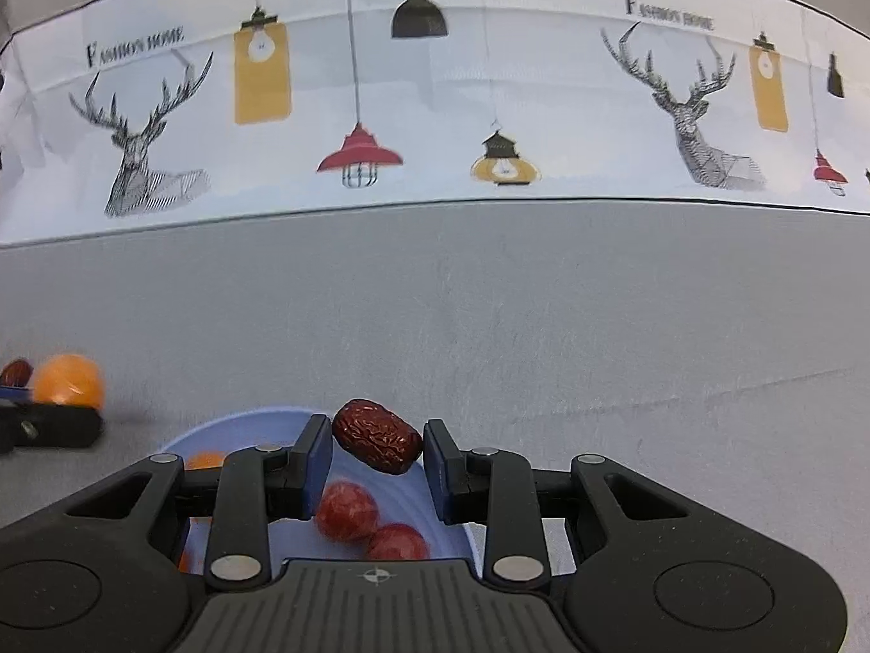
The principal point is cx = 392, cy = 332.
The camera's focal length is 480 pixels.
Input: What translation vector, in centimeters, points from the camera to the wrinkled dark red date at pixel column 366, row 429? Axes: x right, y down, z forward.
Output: (-0.4, 3.4, 14.4)
